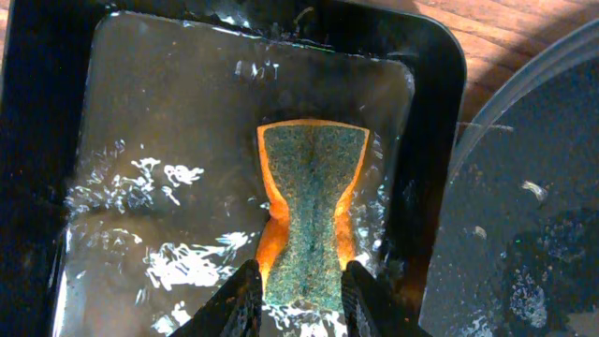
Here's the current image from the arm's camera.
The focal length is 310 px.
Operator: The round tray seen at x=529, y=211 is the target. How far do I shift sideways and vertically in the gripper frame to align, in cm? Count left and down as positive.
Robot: -13.1, 2.6
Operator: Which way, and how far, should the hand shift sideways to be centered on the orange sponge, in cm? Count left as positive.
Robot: -0.6
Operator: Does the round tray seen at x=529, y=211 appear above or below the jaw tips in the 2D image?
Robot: above
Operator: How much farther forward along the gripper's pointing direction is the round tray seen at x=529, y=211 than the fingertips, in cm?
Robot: 7.5
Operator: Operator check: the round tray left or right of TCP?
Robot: right
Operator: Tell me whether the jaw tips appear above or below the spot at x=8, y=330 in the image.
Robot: above
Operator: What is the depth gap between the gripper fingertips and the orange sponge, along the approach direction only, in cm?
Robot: 4.5
